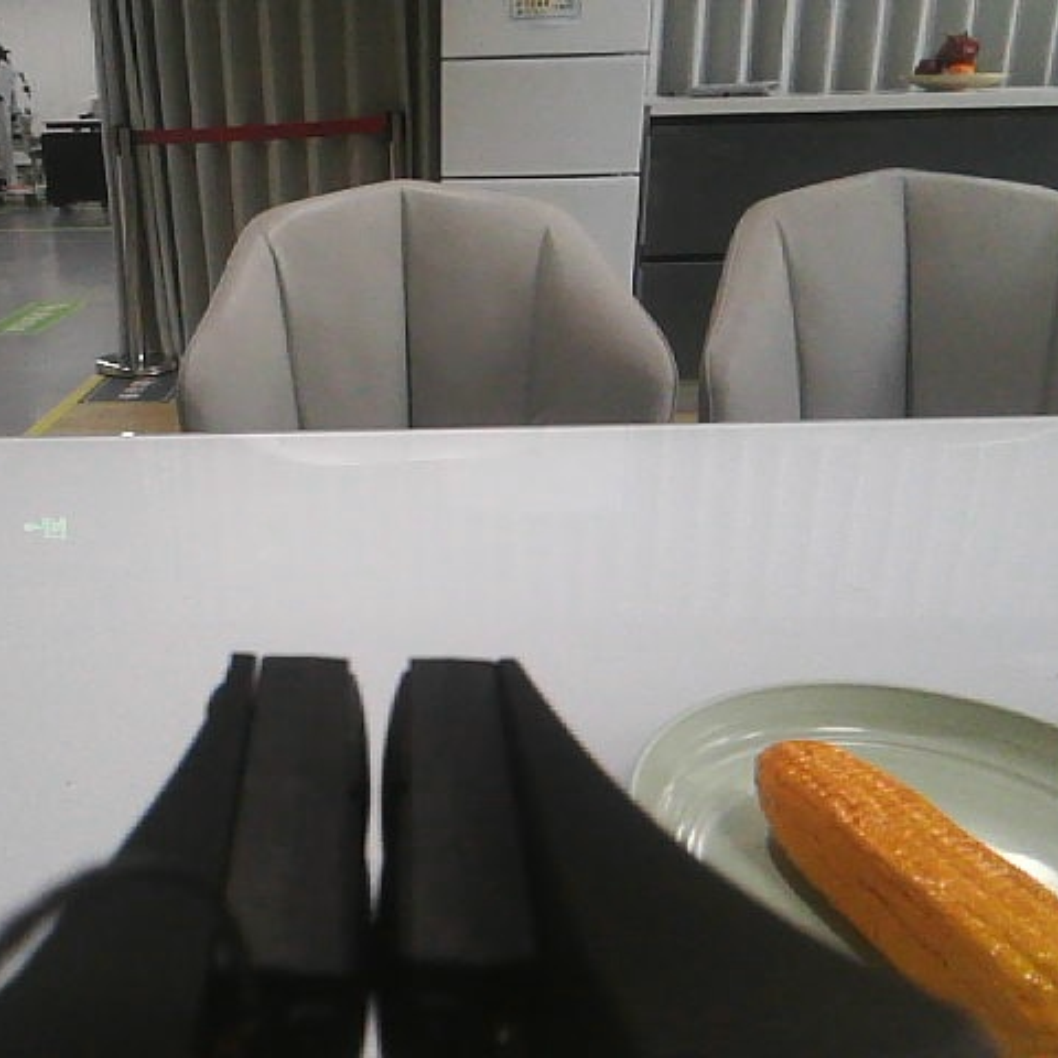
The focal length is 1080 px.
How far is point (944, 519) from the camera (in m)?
0.686
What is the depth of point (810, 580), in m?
0.609
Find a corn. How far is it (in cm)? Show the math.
Location: (937, 902)
Endpoints: (882, 954), (973, 840)
Span in pixels = sqrt((973 - 882)^2 + (954 - 840)^2) = 146 px
Real span: about 4.4 cm
Distance from the camera = focal length * real span / span in pixels = 1080 * 4.4 / 146 = 32.5 cm
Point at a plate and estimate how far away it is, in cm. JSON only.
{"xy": [1001, 770], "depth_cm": 41.7}
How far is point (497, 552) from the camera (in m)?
0.666
